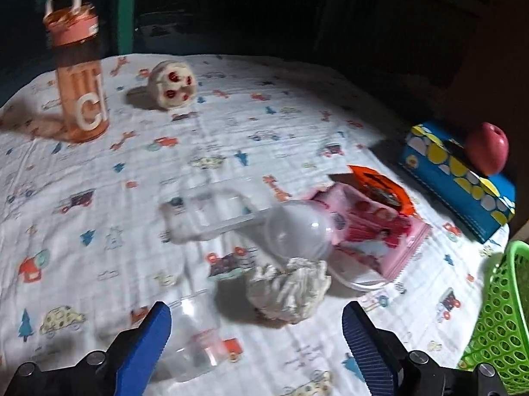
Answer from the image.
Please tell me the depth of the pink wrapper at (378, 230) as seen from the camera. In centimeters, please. Looks like 23 cm.
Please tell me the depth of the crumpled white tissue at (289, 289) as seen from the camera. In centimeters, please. Looks like 19 cm.
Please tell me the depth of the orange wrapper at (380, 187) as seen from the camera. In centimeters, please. Looks like 31 cm.
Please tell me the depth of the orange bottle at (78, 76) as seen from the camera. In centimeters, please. Looks like 25 cm.
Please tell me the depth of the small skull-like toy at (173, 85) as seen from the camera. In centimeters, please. Looks like 36 cm.
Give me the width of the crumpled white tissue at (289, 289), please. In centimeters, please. About 6 cm across.
